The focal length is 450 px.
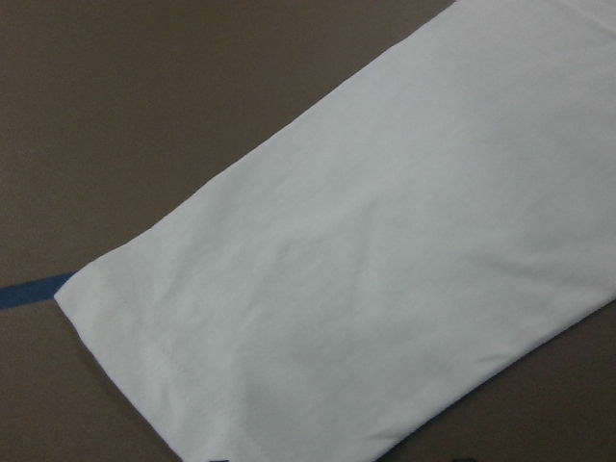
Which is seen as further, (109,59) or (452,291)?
(109,59)

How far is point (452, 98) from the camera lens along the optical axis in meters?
0.225

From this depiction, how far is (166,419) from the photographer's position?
165 millimetres

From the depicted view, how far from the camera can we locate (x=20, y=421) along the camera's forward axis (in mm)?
165

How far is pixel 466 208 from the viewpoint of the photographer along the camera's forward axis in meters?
0.199

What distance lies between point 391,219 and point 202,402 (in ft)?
0.352

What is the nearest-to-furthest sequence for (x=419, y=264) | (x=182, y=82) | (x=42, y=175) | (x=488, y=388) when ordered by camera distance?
(x=488, y=388), (x=419, y=264), (x=42, y=175), (x=182, y=82)

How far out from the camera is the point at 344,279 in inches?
7.34

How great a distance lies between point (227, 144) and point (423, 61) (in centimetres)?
11.2

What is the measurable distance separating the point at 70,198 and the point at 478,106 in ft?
0.656

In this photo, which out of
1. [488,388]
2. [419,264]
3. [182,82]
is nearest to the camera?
[488,388]

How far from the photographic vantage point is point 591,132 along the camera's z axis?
21.6cm

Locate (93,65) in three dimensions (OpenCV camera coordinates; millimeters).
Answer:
(-114, -89, 237)

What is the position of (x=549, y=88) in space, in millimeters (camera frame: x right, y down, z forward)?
(122, -74, 227)

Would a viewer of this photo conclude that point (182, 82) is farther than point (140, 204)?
Yes

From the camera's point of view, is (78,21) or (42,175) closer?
(42,175)

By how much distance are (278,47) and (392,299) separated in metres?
0.148

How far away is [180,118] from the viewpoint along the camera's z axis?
222 mm

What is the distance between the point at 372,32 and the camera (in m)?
0.245

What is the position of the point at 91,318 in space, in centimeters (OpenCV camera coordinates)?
(-8.8, 3.4, 18.1)

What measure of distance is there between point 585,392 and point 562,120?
5.02 inches

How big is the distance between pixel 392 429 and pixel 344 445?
0.018 meters

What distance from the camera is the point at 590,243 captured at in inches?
7.56
